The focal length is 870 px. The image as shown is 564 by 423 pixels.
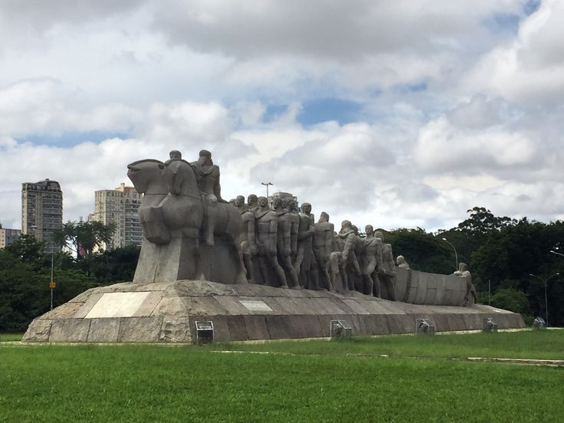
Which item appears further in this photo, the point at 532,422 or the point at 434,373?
the point at 434,373

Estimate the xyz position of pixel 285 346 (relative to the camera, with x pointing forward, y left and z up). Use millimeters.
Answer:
(16266, -64, -2524)

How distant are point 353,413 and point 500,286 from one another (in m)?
54.1

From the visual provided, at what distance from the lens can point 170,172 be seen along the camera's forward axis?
67.4 ft

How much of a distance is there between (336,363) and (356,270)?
56.7 ft

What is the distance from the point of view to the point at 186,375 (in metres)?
11.1

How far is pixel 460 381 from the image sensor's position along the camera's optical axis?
1102 cm

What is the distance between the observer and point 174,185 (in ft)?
67.5

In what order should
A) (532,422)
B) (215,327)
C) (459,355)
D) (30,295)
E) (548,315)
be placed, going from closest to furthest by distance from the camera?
(532,422) < (459,355) < (215,327) < (30,295) < (548,315)

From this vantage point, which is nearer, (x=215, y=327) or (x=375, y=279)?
(x=215, y=327)

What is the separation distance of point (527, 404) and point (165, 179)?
12951mm

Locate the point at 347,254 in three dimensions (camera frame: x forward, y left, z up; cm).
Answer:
(2938, -221, -143)

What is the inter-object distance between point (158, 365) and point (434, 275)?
78.3 feet

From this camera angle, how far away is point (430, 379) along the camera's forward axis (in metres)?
11.2

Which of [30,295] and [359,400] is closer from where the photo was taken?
[359,400]

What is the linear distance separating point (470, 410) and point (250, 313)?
1107cm

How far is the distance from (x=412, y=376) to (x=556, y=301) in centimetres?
5113

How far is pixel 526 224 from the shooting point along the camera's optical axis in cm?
6234

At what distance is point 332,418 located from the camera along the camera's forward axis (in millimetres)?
8672

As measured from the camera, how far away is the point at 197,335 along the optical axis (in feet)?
55.6

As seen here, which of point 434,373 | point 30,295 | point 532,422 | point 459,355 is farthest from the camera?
point 30,295

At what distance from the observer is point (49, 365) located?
1205 cm

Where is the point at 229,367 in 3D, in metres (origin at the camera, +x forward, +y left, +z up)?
(11.94, 0.72, -2.14)
